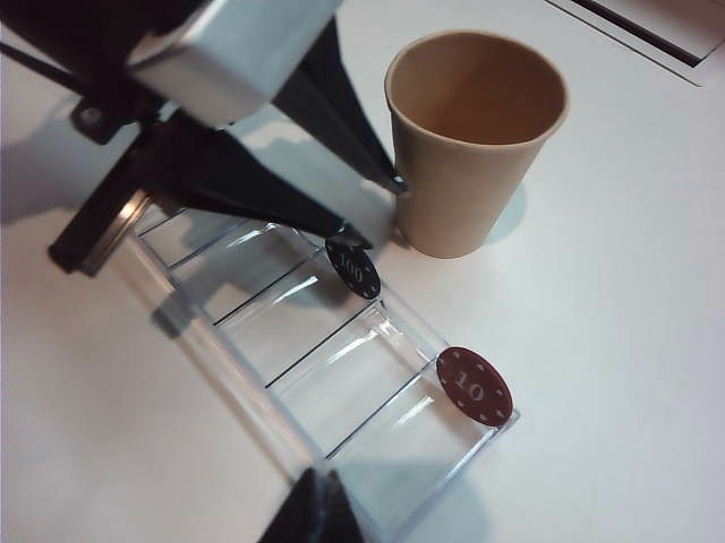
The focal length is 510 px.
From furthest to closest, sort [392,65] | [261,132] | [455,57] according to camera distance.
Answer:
[261,132]
[455,57]
[392,65]

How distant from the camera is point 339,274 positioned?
267 millimetres

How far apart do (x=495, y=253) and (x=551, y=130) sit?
0.306 feet

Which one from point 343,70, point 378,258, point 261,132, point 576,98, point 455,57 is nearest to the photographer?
point 343,70

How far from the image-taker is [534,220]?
0.972 ft

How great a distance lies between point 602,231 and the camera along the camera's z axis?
294 mm

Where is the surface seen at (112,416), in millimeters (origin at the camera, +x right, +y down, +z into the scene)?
(-114, 66, 231)

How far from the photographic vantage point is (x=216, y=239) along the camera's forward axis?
11.08 inches

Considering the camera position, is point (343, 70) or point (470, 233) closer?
point (343, 70)

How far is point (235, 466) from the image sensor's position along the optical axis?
222 mm

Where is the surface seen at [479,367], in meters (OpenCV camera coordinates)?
(0.045, 0.040, 0.210)

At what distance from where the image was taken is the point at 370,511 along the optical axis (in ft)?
0.704

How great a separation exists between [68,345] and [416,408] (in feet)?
0.552

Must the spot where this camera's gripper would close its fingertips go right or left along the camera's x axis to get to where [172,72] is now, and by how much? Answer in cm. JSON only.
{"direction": "left", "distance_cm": 3.4}

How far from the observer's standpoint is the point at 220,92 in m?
0.115

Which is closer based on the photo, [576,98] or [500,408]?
[500,408]

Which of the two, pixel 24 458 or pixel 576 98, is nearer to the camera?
pixel 24 458

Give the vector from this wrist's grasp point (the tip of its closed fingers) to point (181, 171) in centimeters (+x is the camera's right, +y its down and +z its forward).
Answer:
(-5.2, -6.9, 7.1)

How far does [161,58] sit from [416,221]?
16.5 centimetres

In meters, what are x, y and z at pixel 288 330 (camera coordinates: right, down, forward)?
(-0.040, 0.030, 0.255)

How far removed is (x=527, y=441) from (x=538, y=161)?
17.3 cm

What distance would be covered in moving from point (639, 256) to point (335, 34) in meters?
0.202

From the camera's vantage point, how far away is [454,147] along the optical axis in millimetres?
199

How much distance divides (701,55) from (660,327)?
24.1 centimetres

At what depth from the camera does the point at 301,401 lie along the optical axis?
0.237m

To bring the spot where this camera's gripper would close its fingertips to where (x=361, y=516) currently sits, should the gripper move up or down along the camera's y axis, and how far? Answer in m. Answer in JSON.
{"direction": "down", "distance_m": 0.065}

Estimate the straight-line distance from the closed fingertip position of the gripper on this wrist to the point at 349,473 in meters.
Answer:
0.136
